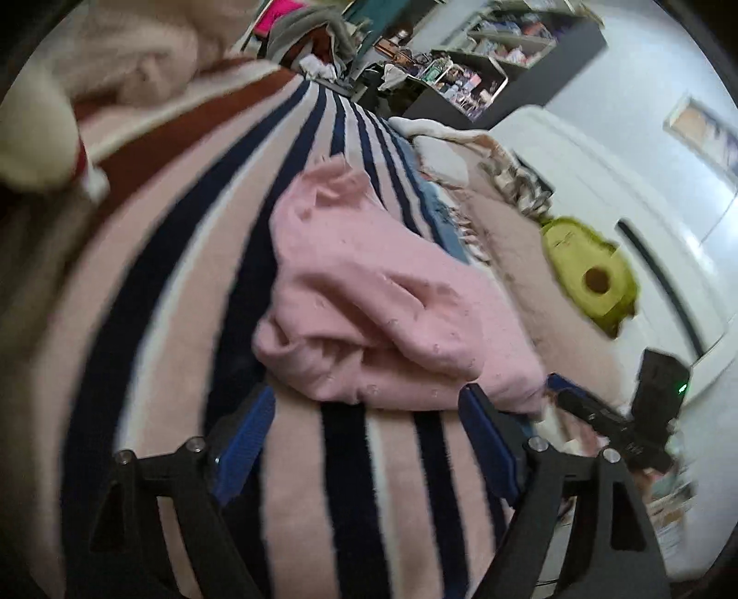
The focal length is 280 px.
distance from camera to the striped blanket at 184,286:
145 mm
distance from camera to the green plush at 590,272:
577 mm
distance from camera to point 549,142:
894 mm
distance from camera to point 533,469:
62 mm
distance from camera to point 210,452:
68 mm
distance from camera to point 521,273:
524 mm
